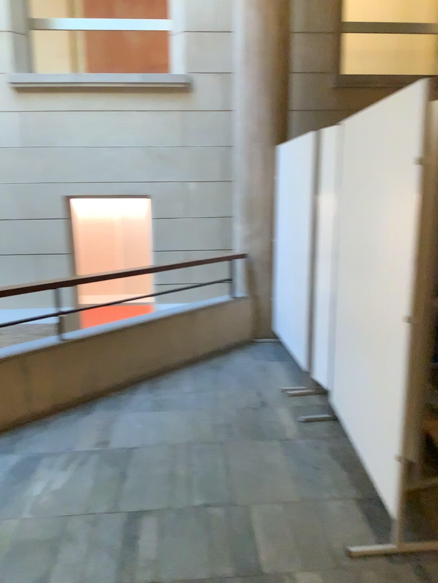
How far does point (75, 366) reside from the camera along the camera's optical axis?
142 inches

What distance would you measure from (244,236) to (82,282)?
1782 mm

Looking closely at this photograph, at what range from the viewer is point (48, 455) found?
9.39 ft

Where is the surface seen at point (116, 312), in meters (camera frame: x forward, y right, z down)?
(4.04, -0.85, 0.22)

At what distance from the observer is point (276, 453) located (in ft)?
9.38

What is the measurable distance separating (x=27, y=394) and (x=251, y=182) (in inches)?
108

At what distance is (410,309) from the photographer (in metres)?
2.38

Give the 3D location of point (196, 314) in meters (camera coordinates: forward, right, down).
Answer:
(4.54, -0.20, 0.27)

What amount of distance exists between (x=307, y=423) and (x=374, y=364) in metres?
1.18

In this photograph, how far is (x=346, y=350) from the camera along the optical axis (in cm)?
262

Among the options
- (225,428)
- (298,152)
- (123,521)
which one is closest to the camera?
(123,521)

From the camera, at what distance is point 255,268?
4.94 meters

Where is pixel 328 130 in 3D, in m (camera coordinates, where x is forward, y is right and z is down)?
(2.92, 0.67, -0.94)

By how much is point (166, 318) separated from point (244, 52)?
254cm

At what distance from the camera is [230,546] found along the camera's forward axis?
2.14 metres

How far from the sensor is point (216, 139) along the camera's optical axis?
4.99 m

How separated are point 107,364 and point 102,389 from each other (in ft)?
0.65

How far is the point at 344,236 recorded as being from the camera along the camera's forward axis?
2625 mm

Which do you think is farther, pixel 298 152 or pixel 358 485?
pixel 298 152

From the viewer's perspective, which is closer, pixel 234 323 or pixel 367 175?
pixel 367 175

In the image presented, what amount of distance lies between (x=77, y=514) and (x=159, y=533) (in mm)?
435

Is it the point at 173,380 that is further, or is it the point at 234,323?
the point at 234,323

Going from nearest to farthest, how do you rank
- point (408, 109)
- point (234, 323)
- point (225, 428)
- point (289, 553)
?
point (408, 109), point (289, 553), point (225, 428), point (234, 323)
